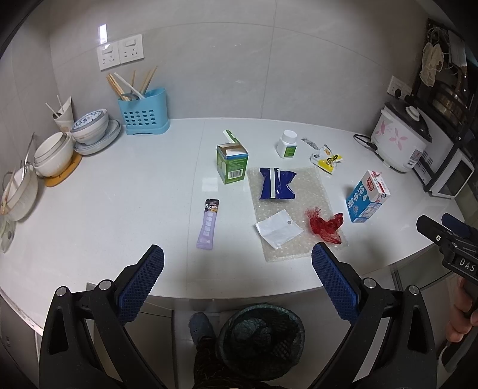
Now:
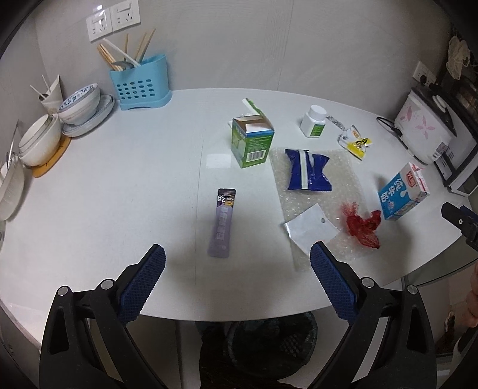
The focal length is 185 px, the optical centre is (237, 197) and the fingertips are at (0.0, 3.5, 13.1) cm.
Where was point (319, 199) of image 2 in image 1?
[287, 206]
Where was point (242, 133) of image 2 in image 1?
[223, 157]
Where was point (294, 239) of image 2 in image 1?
[264, 236]
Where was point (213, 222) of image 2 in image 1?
[201, 223]
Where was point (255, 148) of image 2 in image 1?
[234, 168]
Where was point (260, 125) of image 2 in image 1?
[238, 150]
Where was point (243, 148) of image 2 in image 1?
[224, 168]
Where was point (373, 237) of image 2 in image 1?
[335, 235]
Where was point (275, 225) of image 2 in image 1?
[249, 226]
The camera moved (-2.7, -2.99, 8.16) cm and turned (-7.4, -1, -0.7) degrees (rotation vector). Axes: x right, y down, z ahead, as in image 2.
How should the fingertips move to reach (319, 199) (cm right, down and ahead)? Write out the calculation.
In image 1: (287, 206)
Lens distortion: too large to triangulate
Depth ≈ 28.8 cm
Right of the camera ≈ 13.7 cm
Down from the camera ≈ 0.4 cm
From the fingertips = (right, down, depth) - fingertips = (13.7, 0.4, 28.8) - (0.0, 3.5, 13.1) = (13.7, -3.1, 15.7) cm
Would the fingertips close on that exact spot? no
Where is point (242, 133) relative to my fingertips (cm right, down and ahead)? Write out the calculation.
In image 1: (223, 157)
Lens distortion: small
Without the rotation = (223, 157) rotated by (7.4, 1, 0.7) degrees = (226, 131)
Parallax in x = 226 - 242 = -16 px
Pixels from centre = 226 - 237 = -11 px
Depth = (focal length · move right - pixels from centre · move ahead) / parallax = (185 · (-2.7) - (-11) · 8.16) / (-16) = (-499.5 - (-89.76)) / (-16) = -409.74 / (-16) = 25.6 cm
Right of the camera ≈ 0.7 cm
Down from the camera ≈ -9.1 cm
From the fingertips = (right, down, depth) - fingertips = (0.7, -9.1, 25.6) - (0.0, 3.5, 13.1) = (0.7, -12.6, 12.5) cm
Would the fingertips close on that exact spot? no
